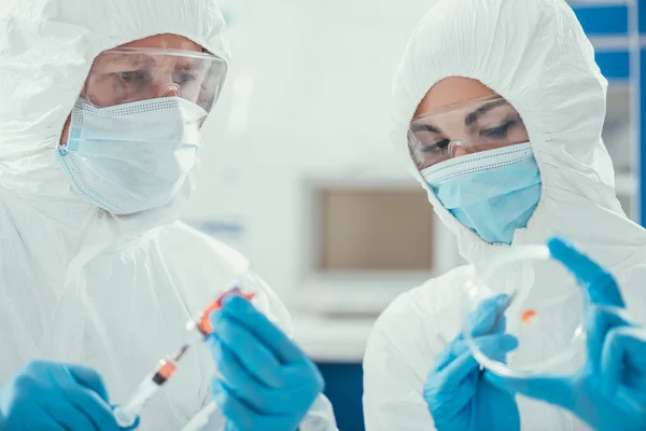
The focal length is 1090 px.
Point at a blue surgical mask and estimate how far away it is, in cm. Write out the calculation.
Position in the image: (131, 152)
Edge pixels: (64, 171), (199, 131)
Apparent size = √((199 − 64)² + (171 − 131)²) = 141 px
Physical size ≈ 13.8 cm
Distance from the camera = focal length × physical size / apparent size = 1090 × 13.8 / 141 = 106.7 cm
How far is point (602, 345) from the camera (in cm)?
86.0
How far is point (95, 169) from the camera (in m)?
1.06
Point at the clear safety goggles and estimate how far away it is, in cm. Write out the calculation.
Position in the image: (154, 77)
Edge pixels: (86, 80), (225, 74)
Apparent size = √((225 − 86)² + (80 − 74)²) = 139 px
Physical size ≈ 13.7 cm
Distance from the camera = focal length × physical size / apparent size = 1090 × 13.7 / 139 = 107.4 cm
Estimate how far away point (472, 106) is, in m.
1.09
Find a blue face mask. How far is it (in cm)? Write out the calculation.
Position in the image: (489, 190)
Edge pixels: (429, 184), (539, 193)
Apparent size = √((539 − 429)² + (193 − 184)²) = 110 px
Physical size ≈ 11.0 cm
Distance from the camera = focal length × physical size / apparent size = 1090 × 11.0 / 110 = 109.0 cm
